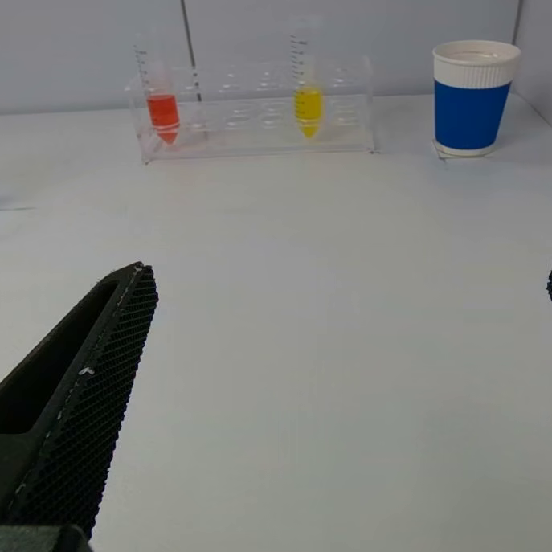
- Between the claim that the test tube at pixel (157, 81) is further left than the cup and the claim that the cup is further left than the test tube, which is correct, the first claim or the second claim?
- The first claim.
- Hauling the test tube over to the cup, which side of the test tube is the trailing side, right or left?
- Left.
